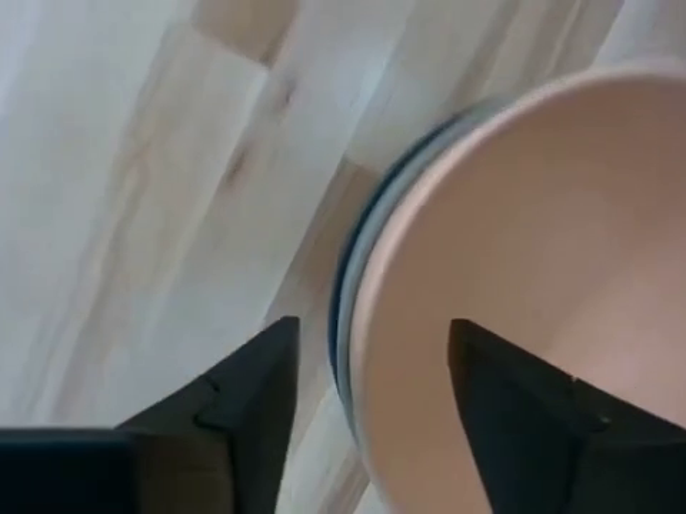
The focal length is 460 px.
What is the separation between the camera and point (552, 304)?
19.0cm

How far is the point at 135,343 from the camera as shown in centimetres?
20.9

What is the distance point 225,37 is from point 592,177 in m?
0.153

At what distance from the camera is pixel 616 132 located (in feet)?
0.493

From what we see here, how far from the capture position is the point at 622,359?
0.186 m

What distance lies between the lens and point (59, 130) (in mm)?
188

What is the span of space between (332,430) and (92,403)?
0.375 ft

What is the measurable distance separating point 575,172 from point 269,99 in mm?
124

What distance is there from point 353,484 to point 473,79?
20.8cm

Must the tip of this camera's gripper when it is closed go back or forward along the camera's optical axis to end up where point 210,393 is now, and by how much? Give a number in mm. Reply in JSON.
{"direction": "back", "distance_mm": 41}

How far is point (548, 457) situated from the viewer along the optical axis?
67 mm

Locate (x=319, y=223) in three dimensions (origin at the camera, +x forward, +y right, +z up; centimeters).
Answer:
(21.1, -1.1, 1.5)

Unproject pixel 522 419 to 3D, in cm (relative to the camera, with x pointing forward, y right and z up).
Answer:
(7.4, 2.9, -2.6)

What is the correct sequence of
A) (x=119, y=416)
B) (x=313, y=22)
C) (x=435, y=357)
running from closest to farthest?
(x=435, y=357)
(x=313, y=22)
(x=119, y=416)

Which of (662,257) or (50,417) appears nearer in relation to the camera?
(662,257)

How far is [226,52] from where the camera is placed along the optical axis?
0.629ft

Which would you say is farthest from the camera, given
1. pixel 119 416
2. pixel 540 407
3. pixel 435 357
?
pixel 119 416

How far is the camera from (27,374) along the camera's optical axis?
0.671 feet

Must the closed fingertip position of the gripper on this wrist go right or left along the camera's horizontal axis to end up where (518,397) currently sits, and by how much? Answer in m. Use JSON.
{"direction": "right", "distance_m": 0.019}

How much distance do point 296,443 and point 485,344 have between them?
16.8cm

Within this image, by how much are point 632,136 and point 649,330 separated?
0.081 m

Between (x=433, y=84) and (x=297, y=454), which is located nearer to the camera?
(x=433, y=84)

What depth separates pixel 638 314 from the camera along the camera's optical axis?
185 millimetres

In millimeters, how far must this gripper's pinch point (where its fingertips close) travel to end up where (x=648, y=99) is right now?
109

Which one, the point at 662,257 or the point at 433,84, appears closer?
the point at 662,257

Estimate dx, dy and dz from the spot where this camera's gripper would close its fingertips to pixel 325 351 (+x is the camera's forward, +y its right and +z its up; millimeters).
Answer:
(114, -18, -26)

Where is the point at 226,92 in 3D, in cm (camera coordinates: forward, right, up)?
(19.4, -4.9, 6.9)
